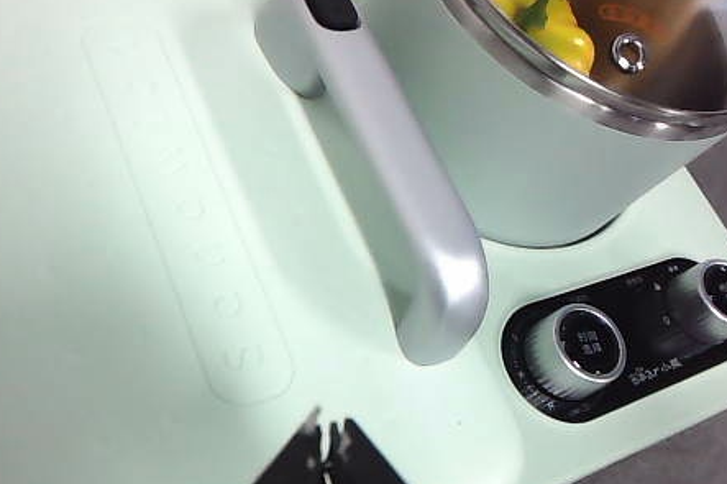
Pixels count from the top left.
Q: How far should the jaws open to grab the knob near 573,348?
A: 0.039 m
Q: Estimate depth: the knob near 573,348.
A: 0.282 m
